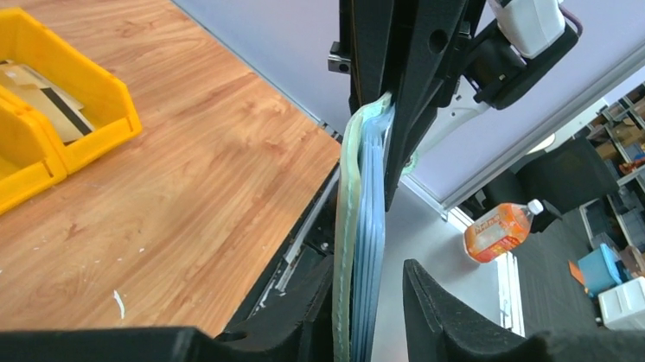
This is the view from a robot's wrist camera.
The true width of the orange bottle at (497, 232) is 10 cm.
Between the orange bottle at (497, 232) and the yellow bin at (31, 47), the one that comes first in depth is the yellow bin.
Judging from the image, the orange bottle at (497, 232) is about 21 cm long.
